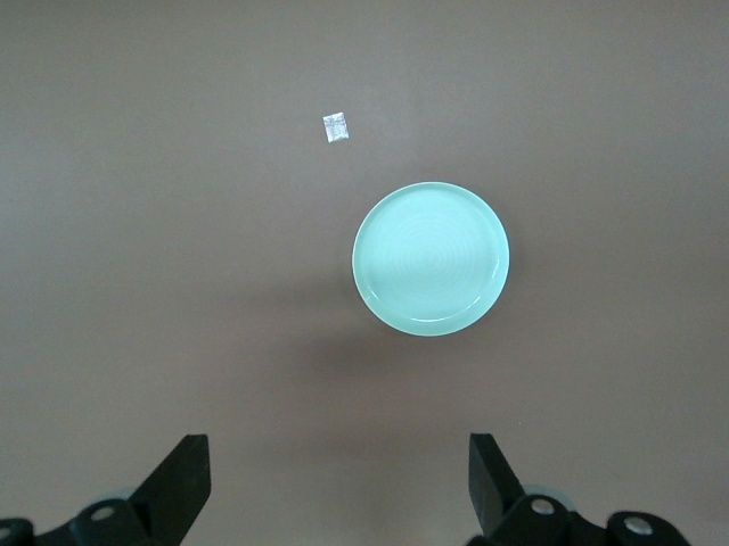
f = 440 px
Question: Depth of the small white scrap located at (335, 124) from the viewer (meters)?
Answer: I'd estimate 0.504 m.

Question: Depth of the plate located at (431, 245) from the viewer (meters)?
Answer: I'd estimate 0.530 m.

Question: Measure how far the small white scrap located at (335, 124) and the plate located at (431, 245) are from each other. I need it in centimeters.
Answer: About 17.9 cm, straight-line.

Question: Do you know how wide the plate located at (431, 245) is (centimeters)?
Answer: That'd be about 18.4 cm.

